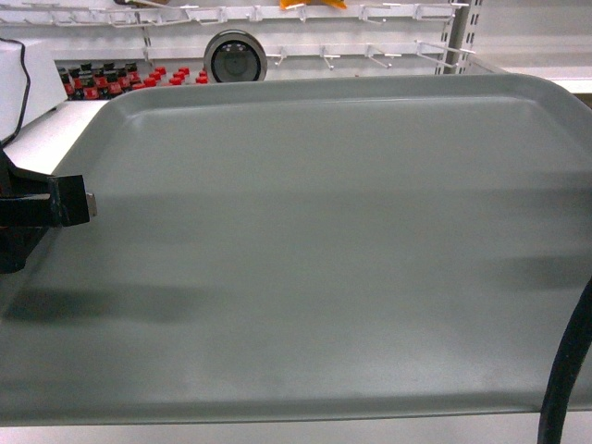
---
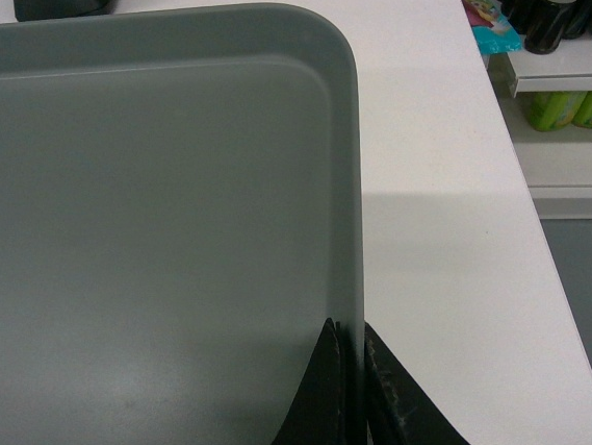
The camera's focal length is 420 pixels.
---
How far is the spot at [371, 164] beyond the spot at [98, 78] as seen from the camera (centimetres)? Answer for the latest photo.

About 12 centimetres further away.

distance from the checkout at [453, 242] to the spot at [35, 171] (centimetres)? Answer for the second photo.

Around 21 centimetres.

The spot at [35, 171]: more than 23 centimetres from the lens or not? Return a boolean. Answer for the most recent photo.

False

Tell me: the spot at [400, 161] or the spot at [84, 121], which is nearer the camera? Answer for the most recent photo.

The spot at [84, 121] is in front.

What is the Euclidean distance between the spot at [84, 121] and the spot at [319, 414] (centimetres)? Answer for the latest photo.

roughly 13 centimetres

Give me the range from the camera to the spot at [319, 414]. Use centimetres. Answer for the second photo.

I'd estimate 7 centimetres.

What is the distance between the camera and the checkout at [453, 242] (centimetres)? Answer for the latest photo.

The depth is 24 centimetres.

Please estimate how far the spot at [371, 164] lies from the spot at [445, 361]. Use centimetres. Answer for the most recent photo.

It comes to 14 centimetres.

